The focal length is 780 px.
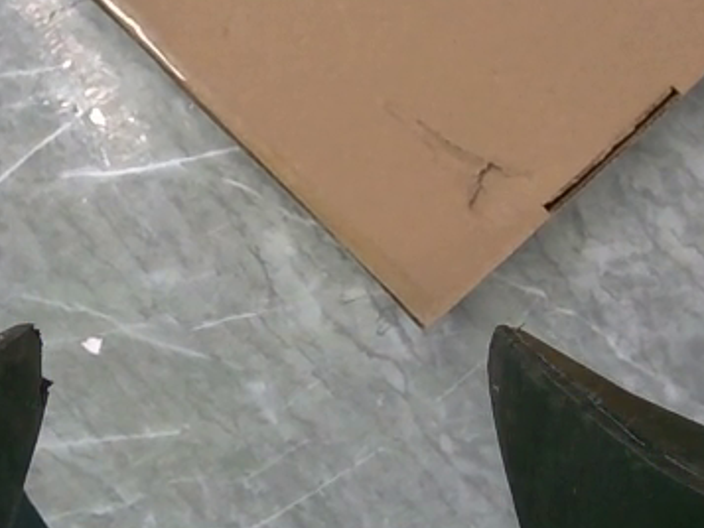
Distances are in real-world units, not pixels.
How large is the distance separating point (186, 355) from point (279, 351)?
0.044m

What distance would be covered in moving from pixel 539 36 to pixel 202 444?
234 millimetres

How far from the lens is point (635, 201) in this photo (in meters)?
0.343

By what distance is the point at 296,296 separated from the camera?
35.4 centimetres

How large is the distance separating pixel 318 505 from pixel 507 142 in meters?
0.196

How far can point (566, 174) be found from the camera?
27.9 centimetres

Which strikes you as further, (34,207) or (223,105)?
(34,207)

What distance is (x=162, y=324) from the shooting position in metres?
0.359

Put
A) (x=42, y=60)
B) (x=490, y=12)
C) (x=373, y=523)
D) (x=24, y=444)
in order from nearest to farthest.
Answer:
(x=24, y=444) < (x=490, y=12) < (x=42, y=60) < (x=373, y=523)

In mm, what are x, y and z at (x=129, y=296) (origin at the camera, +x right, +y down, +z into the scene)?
(-104, 15, 357)

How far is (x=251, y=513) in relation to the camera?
372 mm

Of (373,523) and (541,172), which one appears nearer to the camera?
(541,172)

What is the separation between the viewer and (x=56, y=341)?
36.2 cm

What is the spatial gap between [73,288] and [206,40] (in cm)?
14.7

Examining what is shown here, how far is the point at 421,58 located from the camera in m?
0.274

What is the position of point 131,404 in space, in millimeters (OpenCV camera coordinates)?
(-106, 68, 365)

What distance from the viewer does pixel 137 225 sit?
13.84 inches

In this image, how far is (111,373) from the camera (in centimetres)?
36.3

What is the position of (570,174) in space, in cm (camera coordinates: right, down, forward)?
(7.6, -3.2, 27.9)

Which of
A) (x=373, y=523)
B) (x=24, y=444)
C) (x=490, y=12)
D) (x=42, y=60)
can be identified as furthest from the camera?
(x=373, y=523)

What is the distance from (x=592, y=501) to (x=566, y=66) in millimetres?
202

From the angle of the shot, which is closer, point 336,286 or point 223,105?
point 223,105

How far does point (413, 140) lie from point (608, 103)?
0.068 metres
